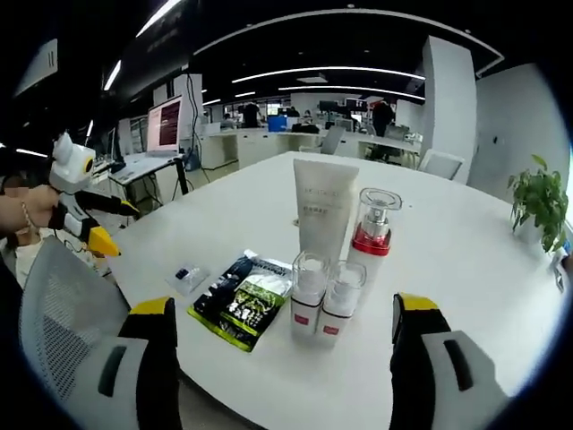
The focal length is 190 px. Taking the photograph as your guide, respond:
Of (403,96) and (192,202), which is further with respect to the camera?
(403,96)

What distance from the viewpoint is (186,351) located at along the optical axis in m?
0.170

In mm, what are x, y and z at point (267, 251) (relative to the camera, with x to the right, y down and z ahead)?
(-30, 67, 351)

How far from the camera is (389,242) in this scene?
15.1 cm

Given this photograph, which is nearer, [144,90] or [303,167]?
[303,167]

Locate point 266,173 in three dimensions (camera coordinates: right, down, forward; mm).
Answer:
(-73, -181, 793)

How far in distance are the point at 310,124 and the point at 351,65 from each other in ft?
10.252

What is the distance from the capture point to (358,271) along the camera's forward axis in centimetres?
13.5

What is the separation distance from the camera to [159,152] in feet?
2.183

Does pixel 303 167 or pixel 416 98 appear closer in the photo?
pixel 303 167

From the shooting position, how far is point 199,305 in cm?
23.6

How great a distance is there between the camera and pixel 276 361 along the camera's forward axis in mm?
170

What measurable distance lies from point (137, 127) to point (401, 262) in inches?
247.15

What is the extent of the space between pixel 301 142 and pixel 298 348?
10.004 ft

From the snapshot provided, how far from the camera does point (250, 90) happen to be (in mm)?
5021

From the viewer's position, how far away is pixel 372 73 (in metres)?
4.052

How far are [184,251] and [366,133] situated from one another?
13.596 feet

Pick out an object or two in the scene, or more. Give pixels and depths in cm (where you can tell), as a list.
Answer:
- mesh chair (54, 305)
- red collar (371, 243): 15.5 cm
- white table (448, 242)
- tall white tube (323, 210): 17.5 cm
